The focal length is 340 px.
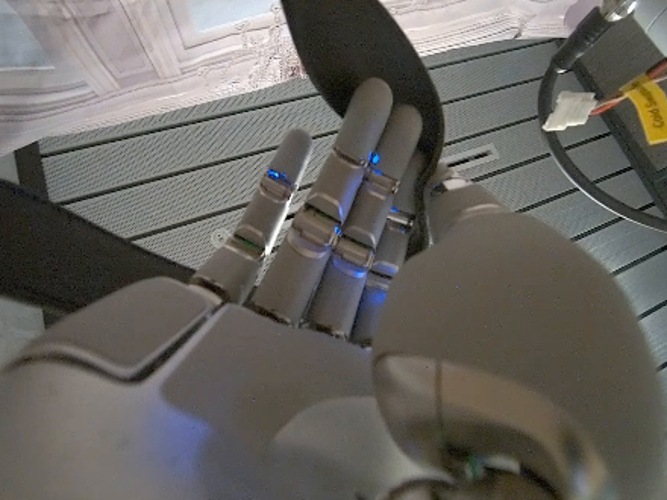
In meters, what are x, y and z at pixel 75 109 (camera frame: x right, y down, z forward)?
(-0.398, -0.200, 0.524)

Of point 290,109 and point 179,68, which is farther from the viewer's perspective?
point 290,109

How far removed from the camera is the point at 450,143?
5.248 ft

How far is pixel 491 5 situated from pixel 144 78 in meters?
0.684

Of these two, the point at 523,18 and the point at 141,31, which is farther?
the point at 523,18

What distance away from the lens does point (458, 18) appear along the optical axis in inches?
27.64

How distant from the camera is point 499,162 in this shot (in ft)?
5.310

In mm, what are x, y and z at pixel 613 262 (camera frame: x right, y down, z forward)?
(1346, 58, 1615)

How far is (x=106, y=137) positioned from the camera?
1.318 metres

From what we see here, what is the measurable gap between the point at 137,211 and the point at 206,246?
0.280 metres

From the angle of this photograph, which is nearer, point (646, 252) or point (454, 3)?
point (454, 3)

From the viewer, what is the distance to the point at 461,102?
1678 mm

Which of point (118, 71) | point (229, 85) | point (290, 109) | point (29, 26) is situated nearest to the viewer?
point (29, 26)

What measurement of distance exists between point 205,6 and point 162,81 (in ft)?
0.457

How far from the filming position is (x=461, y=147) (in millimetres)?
1604

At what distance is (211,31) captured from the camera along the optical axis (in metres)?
0.497

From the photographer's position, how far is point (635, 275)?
162.8 cm

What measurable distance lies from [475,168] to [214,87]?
1.322 meters

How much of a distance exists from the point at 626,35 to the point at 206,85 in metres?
2.008

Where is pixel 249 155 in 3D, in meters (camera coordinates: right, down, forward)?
(-0.347, -0.361, 1.398)

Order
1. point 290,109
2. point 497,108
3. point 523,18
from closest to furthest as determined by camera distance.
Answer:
1. point 523,18
2. point 290,109
3. point 497,108

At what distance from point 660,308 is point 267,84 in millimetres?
2028

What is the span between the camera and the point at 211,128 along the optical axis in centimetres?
140.0
